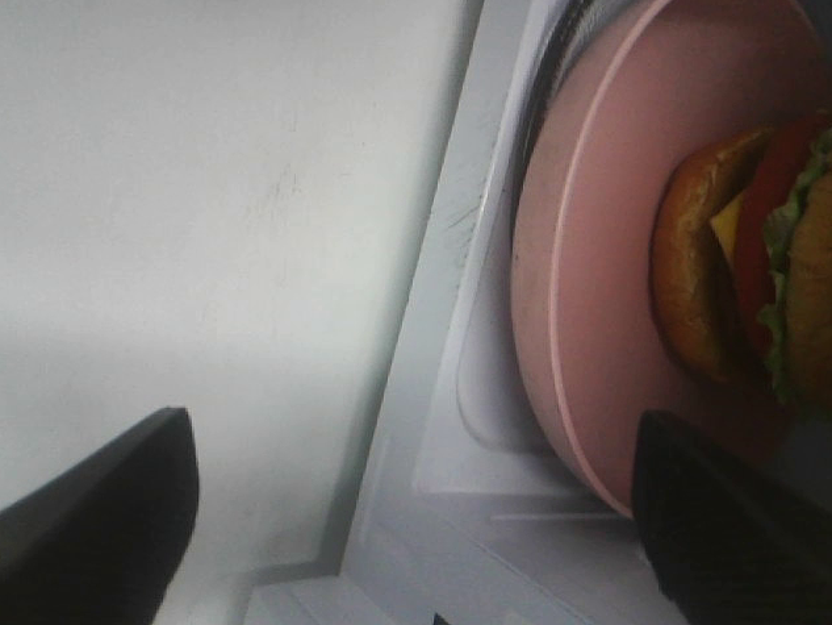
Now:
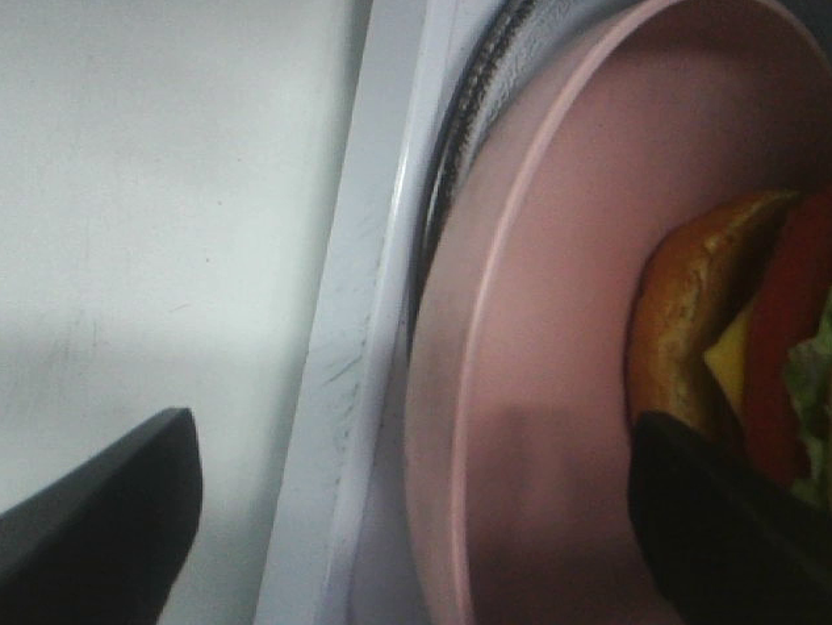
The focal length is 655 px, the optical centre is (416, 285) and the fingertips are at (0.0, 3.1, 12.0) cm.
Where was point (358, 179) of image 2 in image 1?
[477, 89]
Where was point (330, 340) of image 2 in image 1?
[451, 199]
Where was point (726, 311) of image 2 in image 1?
[727, 197]
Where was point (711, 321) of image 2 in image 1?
[716, 206]
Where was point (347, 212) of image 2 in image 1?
[467, 111]
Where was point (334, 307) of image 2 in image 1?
[455, 178]
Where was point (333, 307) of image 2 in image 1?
[454, 178]
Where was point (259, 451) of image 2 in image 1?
[391, 274]
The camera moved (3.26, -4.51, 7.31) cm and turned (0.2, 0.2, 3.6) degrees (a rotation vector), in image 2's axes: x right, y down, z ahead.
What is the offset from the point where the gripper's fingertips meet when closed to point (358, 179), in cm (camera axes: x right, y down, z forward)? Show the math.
Match in image 1: (477, 89)
Lens distortion: small
With the camera's turn undone = (477, 89) rotated by (-0.2, -0.2, -3.6) degrees = (462, 88)
Parallax in x = 462 - 358 = 104 px
Pixels from centre = 462 - 416 = 46 px
Depth = (focal length × move right - pixels from centre × move ahead) / parallax = (655 × 3.26 - 46 × 7.31) / 104 = (2135.3 - 336.26) / 104 = 1799.04 / 104 = 17.3 cm
Right of the camera = (x - centre x) × depth / focal length = (358 - 416) × 17.3 / 655 = -1.5 cm
Down from the camera = (y - centre y) × depth / focal length = (179 - 285) × 17.3 / 655 = -2.8 cm
From the fingertips = (right, down, depth) - fingertips = (-1.5, -2.8, 17.3) - (0.0, 3.1, 12.0) = (-1.5, -5.9, 5.3) cm
Would the fingertips close on that exact spot? no
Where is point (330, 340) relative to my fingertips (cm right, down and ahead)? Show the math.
Match in image 1: (451, 199)
Lens distortion: small
With the camera's turn undone = (451, 199) rotated by (-0.2, -0.2, -3.6) degrees = (443, 199)
Parallax in y = 199 - 340 = -141 px
Pixels from centre = 199 - 285 = -86 px
Depth = (focal length × move down - pixels from centre × move ahead) / parallax = (655 × (-4.51) - (-86) × 7.31) / (-141) = (-2954.05 - (-628.66)) / (-141) = -2325.39 / (-141) = 16.5 cm
Right of the camera = (x - centre x) × depth / focal length = (330 - 416) × 16.5 / 655 = -2.2 cm
Down from the camera = (y - centre y) × depth / focal length = (340 - 285) × 16.5 / 655 = 1.4 cm
From the fingertips = (right, down, depth) - fingertips = (-2.2, 1.4, 16.5) - (0.0, 3.1, 12.0) = (-2.2, -1.7, 4.5) cm
Would the fingertips close on that exact spot? no
